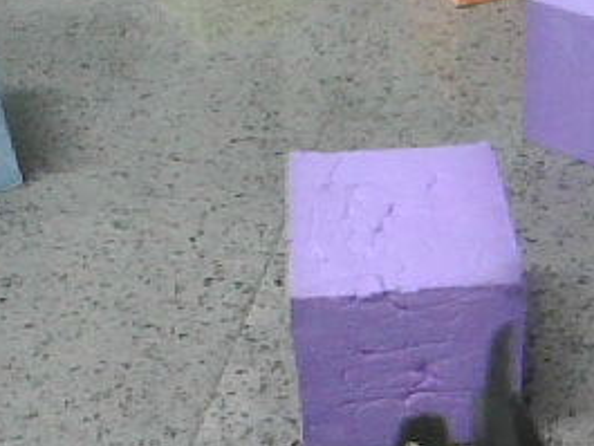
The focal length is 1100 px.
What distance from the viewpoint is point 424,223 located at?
0.28 meters

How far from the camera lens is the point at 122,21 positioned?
1.652ft

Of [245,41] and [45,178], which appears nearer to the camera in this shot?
[45,178]

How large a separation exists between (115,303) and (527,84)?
161 millimetres

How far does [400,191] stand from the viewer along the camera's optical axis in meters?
0.29

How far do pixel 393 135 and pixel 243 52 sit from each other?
3.60 inches

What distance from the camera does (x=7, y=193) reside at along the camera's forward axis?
409 mm

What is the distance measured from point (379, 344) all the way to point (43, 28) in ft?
0.94

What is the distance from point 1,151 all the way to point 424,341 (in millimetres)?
193

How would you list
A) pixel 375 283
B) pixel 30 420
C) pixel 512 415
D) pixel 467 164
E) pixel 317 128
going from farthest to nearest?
1. pixel 317 128
2. pixel 30 420
3. pixel 467 164
4. pixel 375 283
5. pixel 512 415

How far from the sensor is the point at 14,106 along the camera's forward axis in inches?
17.87

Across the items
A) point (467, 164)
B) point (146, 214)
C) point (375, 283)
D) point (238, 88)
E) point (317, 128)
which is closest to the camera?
point (375, 283)

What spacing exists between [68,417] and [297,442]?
0.07 meters

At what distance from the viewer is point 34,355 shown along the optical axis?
0.34 m

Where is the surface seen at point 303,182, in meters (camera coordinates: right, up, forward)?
(0.002, 0.011, 0.299)

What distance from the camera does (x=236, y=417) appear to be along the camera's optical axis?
1.037ft

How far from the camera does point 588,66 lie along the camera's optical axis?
1.202ft

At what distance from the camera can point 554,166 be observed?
39.2 cm

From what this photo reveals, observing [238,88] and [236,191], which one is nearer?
[236,191]

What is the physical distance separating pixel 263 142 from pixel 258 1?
0.11 meters

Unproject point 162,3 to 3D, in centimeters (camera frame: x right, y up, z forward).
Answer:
(-6.0, 10.0, 51.4)

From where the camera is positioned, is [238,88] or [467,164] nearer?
[467,164]

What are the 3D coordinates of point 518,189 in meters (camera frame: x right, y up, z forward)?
(0.078, 0.012, 0.383)
